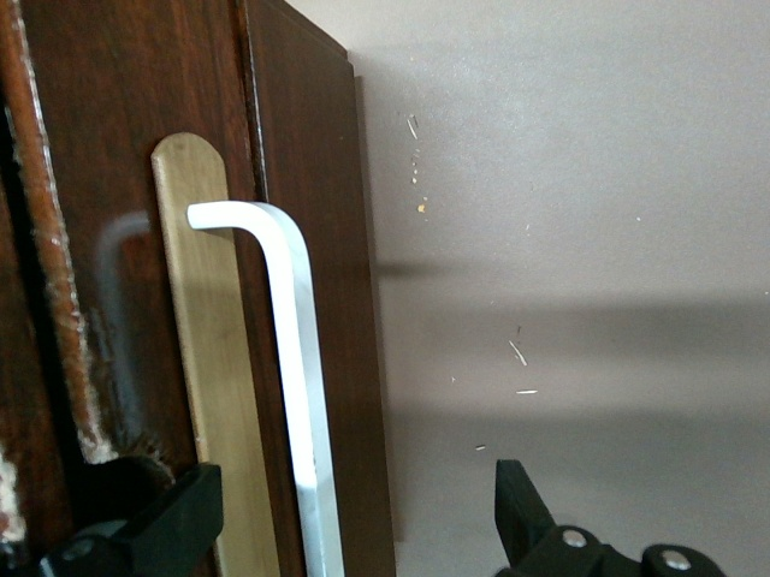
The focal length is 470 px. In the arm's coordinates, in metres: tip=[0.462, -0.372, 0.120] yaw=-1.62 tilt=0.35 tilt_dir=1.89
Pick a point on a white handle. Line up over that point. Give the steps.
White handle: pixel (282, 241)
Going straight down, the gripper lands at: (359, 469)
Error right in the image ≈ -0.010 m
Error up in the image ≈ 0.084 m
Image right, in the arm's axes = (cos(yaw), sin(yaw)) = (cos(-1.62), sin(-1.62)) = (-0.049, -0.999)
Image up, in the arm's axes = (-sin(yaw), cos(yaw)) = (0.999, -0.049)
Move = error right × image right + error up × image up = -0.010 × (-0.049, -0.999) + 0.084 × (0.999, -0.049) = (0.084, 0.006) m
Target = tip + move = (0.462, -0.372) + (0.084, 0.006) = (0.546, -0.366) m
Length of the move = √(0.084² + 0.006²) = 0.084 m
Already lined up (within 0.02 m)? 0.084 ≥ 0.02, so no
